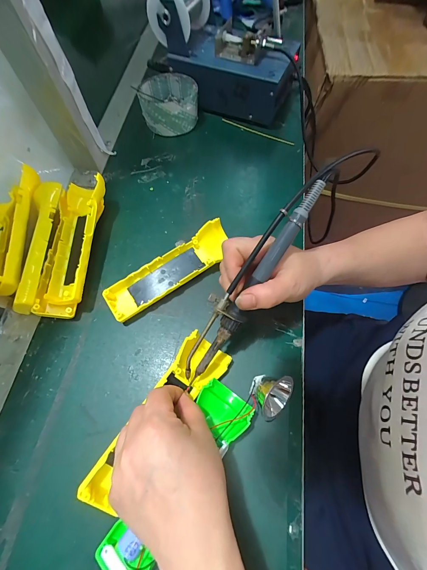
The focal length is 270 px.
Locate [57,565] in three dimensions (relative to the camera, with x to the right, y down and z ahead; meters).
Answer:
(-0.129, 0.232, 0.221)

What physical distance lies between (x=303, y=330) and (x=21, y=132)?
0.440m

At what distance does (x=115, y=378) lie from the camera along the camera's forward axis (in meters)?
0.280

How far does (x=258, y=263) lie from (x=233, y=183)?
8.25 inches

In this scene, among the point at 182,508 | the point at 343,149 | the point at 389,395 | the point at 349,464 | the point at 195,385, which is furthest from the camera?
the point at 343,149

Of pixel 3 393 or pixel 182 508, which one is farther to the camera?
pixel 3 393

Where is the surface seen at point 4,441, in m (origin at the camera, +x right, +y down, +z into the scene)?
(-0.203, 0.152, 0.259)

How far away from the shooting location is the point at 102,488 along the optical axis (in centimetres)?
23.4

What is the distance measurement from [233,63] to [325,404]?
0.523 meters

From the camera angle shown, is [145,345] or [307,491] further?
[307,491]

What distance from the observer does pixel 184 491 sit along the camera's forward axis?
16.4cm

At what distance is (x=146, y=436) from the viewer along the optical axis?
0.180 metres

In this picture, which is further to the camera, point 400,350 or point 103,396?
point 103,396

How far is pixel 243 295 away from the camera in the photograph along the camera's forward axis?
8.72 inches

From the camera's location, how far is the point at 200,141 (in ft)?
1.449

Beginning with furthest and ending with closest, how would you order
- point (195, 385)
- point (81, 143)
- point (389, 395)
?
point (81, 143)
point (195, 385)
point (389, 395)

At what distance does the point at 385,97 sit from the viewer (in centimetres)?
48.7

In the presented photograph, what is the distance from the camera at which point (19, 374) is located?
284mm

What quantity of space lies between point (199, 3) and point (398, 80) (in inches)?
14.06

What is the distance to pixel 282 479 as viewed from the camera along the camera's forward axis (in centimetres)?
24.1

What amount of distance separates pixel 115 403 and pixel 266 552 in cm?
18.2

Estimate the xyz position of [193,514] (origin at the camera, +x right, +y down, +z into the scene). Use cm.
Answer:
(-1.2, 13.5, 15.8)

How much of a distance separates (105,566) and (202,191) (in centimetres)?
40.2
